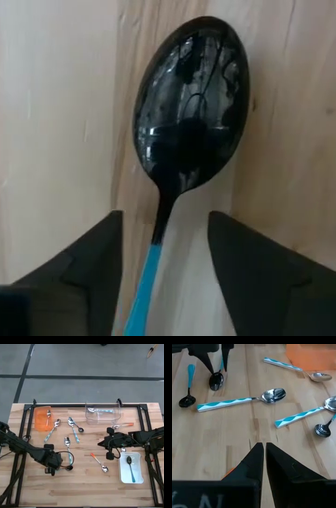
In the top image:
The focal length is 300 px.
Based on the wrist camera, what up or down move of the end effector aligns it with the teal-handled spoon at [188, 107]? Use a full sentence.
Looking through the wrist camera, the vertical separation between the gripper's forward line and the teal-handled spoon at [188, 107] is 4.3 centimeters up.
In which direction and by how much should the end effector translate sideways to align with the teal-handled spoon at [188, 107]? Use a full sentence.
The left/right gap between the gripper fingers and the teal-handled spoon at [188, 107] measures 0.3 centimeters to the right.
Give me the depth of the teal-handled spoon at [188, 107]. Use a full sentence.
From the look of it, the teal-handled spoon at [188, 107] is 8.3 centimeters from the camera.
